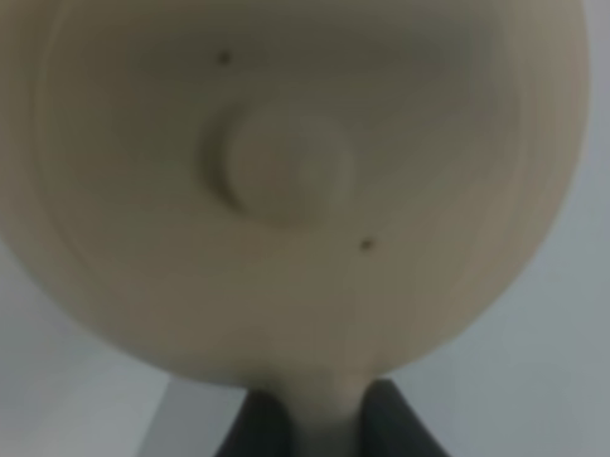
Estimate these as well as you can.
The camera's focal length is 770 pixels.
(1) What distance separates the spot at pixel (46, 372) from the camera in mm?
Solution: Approx. 255 mm.
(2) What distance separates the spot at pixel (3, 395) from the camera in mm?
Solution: Approx. 245 mm.
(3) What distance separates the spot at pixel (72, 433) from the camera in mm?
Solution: Approx. 274 mm.
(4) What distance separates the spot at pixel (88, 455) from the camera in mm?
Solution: Approx. 285 mm.
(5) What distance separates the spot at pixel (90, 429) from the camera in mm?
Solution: Approx. 281 mm.
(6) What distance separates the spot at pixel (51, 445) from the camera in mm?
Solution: Approx. 268 mm.
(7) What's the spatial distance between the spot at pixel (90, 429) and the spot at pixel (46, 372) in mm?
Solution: Approx. 37 mm.
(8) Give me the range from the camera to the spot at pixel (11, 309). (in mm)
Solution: Approx. 237 mm.
